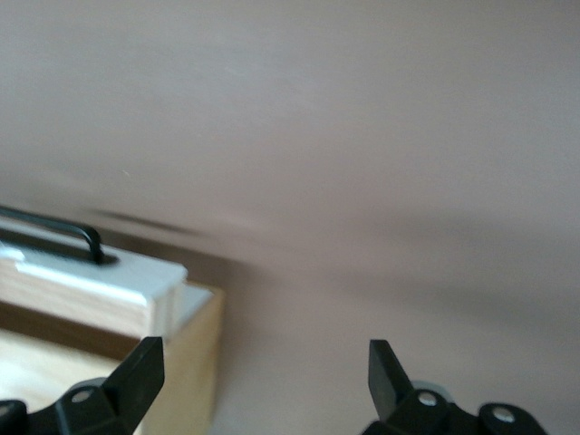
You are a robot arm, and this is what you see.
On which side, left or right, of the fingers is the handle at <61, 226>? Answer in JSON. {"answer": "left"}
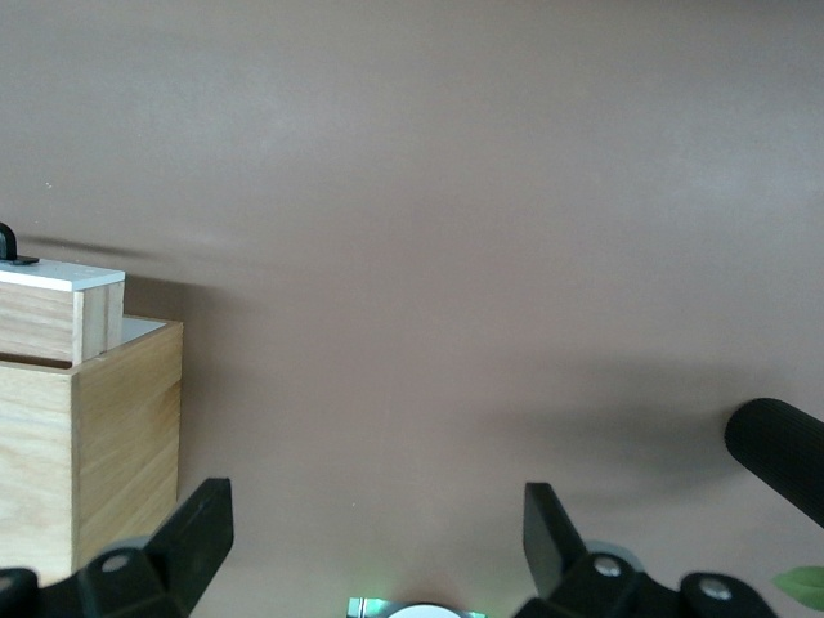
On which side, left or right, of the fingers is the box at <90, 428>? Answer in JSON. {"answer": "left"}
